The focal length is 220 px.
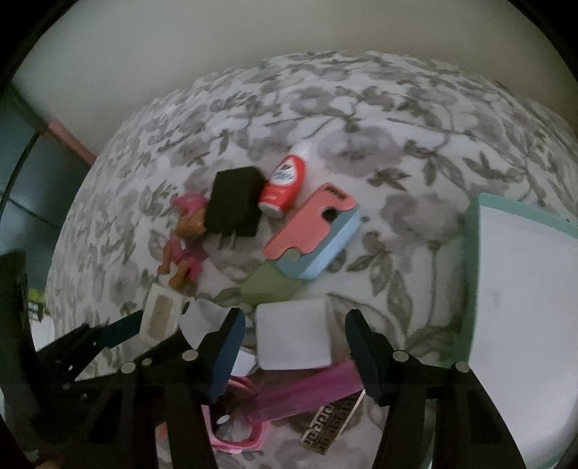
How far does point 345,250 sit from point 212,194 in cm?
11.4

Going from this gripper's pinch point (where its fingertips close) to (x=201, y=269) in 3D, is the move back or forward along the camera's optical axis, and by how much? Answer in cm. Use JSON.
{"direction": "forward", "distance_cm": 4.0}

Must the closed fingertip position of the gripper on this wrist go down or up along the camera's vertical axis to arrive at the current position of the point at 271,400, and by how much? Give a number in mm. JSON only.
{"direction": "down", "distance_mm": 51}

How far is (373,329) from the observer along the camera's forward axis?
0.130 metres

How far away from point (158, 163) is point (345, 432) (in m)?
0.365

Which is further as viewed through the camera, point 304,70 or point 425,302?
point 304,70

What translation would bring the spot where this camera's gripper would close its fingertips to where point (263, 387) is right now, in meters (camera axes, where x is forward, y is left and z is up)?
(0.005, 0.021, -0.057)

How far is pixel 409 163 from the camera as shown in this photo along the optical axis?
6.28 inches

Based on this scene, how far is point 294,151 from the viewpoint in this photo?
0.579 feet

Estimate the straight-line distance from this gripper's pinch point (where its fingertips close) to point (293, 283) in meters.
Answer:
0.022

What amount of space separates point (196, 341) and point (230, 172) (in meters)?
0.130

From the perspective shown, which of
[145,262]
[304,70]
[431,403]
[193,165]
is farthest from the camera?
[304,70]

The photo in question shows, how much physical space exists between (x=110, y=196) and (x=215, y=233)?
12.63 inches

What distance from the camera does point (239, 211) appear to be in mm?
158

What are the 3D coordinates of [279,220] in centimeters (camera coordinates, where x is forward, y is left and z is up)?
(17.5, 1.1, 2.6)

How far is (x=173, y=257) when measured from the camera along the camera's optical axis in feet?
0.550

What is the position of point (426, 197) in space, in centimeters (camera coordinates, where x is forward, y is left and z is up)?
(14.7, -10.4, 4.4)

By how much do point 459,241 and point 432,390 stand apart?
12.1 centimetres

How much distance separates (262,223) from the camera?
0.583ft

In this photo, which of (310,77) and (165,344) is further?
(310,77)

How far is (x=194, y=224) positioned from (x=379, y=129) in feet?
0.592

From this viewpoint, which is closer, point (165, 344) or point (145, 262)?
point (165, 344)

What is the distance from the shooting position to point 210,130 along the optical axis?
24.3cm

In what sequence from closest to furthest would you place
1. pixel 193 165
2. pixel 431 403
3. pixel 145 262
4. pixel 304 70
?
pixel 431 403
pixel 145 262
pixel 193 165
pixel 304 70

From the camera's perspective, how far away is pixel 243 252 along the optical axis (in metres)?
0.174

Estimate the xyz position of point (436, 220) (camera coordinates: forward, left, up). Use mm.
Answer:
(139, -107, 25)

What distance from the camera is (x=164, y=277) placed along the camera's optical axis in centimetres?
19.1
